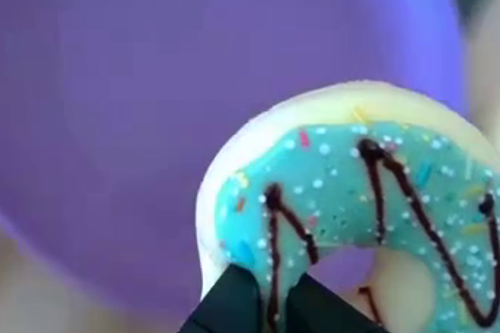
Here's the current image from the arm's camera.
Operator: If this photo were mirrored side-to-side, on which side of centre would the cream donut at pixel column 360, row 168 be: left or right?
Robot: left
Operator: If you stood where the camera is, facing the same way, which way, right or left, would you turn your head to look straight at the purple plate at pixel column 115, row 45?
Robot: left
